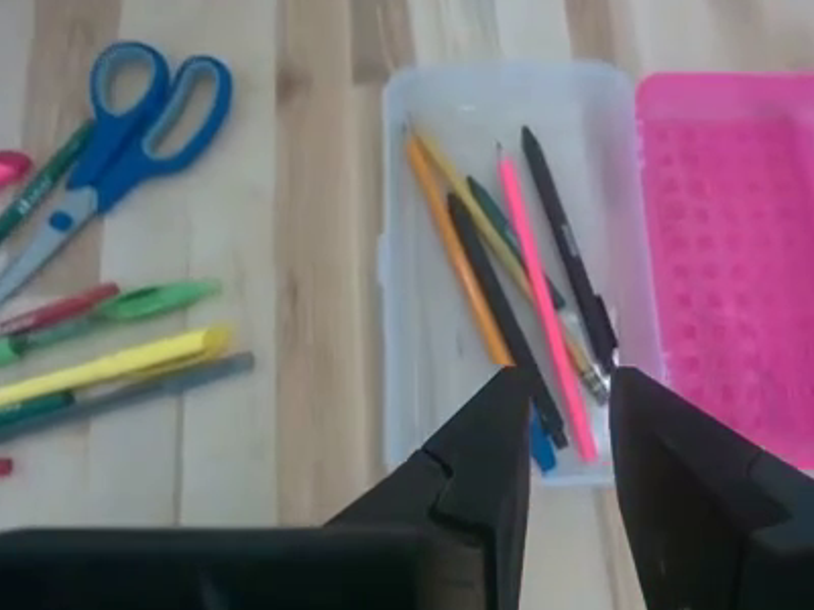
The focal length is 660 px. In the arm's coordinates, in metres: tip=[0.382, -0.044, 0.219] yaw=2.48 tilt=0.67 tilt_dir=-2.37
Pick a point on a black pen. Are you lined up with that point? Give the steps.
Black pen: pixel (593, 312)
Where the gripper would land if it went straight down: (477, 454)
Gap right in the picture ≈ 0.059 m
Gap up in the picture ≈ 0.071 m
Picture right, in the arm's axes = (cos(yaw), sin(yaw)) = (cos(2.48), sin(2.48)) = (-0.789, 0.614)
Picture up, in the arm's axes = (-sin(yaw), cos(yaw)) = (-0.614, -0.789)
Move = gap right · picture right + gap up · picture up = 0.059 · (-0.789, 0.614) + 0.071 · (-0.614, -0.789) = (-0.090, -0.020) m
Goal = tip + move = (0.382, -0.044) + (-0.090, -0.020) = (0.292, -0.064) m
Distance to move = √((-0.090)² + (-0.020)²) = 0.092 m
Lined up (within 0.02 m)? 0.092 ≥ 0.02, so no
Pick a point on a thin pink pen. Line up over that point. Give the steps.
Thin pink pen: pixel (511, 186)
Where the gripper would land if it went straight down: (477, 454)
Gap right in the picture ≈ 0.017 m
Gap up in the picture ≈ 0.141 m
Picture right, in the arm's axes = (cos(yaw), sin(yaw)) = (cos(2.48), sin(2.48)) = (-0.789, 0.614)
Picture up, in the arm's axes = (-sin(yaw), cos(yaw)) = (-0.614, -0.789)
Move = gap right · picture right + gap up · picture up = 0.017 · (-0.789, 0.614) + 0.141 · (-0.614, -0.789) = (-0.100, -0.101) m
Goal = tip + move = (0.382, -0.044) + (-0.100, -0.101) = (0.282, -0.145) m
Distance to move = √((-0.100)² + (-0.101)²) = 0.142 m
Already lined up (within 0.02 m)? 0.142 ≥ 0.02, so no
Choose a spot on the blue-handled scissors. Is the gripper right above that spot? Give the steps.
Blue-handled scissors: pixel (119, 163)
Where the gripper would land if it went straight down: (477, 454)
Gap right in the picture ≈ -0.191 m
Gap up in the picture ≈ 0.146 m
Picture right, in the arm's axes = (cos(yaw), sin(yaw)) = (cos(2.48), sin(2.48)) = (-0.789, 0.614)
Picture up, in the arm's axes = (-sin(yaw), cos(yaw)) = (-0.614, -0.789)
Move = gap right · picture right + gap up · picture up = -0.191 · (-0.789, 0.614) + 0.146 · (-0.614, -0.789) = (0.061, -0.232) m
Goal = tip + move = (0.382, -0.044) + (0.061, -0.232) = (0.443, -0.276) m
Distance to move = √(0.061² + (-0.232)²) = 0.240 m
Lined up (within 0.02 m)? 0.240 ≥ 0.02, so no
